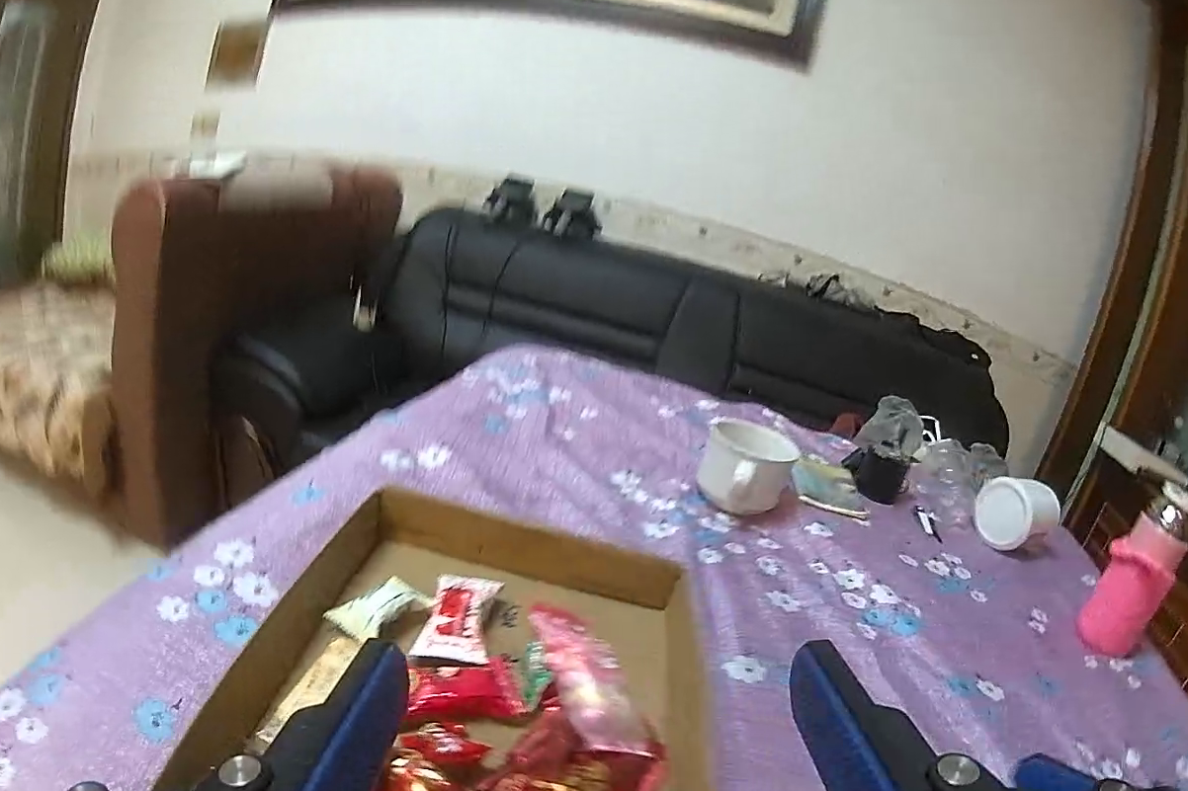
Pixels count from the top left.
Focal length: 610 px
### Not the length, the width: how wide is the white mug @ (x=741, y=468)? Answer in centimeters. Reply in plain English.
Side to side, the width of the white mug @ (x=741, y=468) is about 8.4cm.

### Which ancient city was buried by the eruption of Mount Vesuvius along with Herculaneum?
Pompeii

### What's the distance from my viewpoint to the brown armchair @ (x=149, y=329)? Answer in centimeters. Reply in plain English.
From where the picture was taken, the brown armchair @ (x=149, y=329) is about 97.8cm away.

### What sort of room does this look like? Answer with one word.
Lounge

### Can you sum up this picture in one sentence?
A gripper reaches over a table with a purple floral cloth, where a cardboard tray of wrapped sweets sits near a white mug and a pink bottle, with a black sofa behind.

